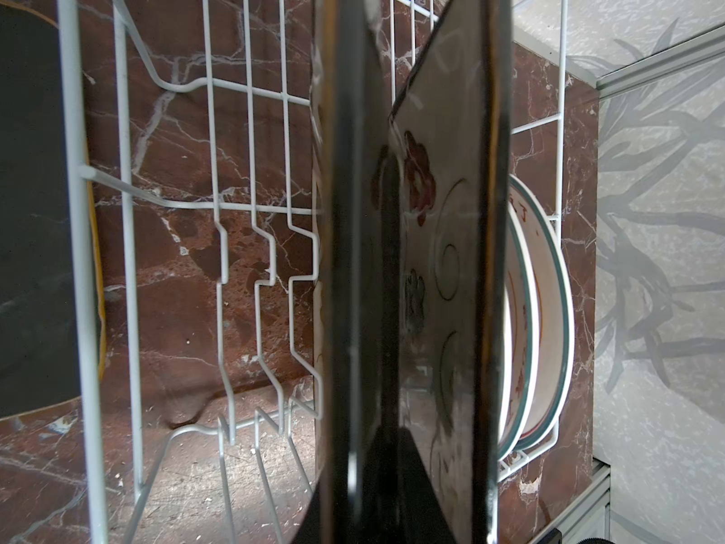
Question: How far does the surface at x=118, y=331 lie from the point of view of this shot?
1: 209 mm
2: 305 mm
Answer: 1

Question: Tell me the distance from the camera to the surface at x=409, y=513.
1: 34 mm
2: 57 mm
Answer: 2

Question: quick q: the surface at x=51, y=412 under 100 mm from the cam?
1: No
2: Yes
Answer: 1

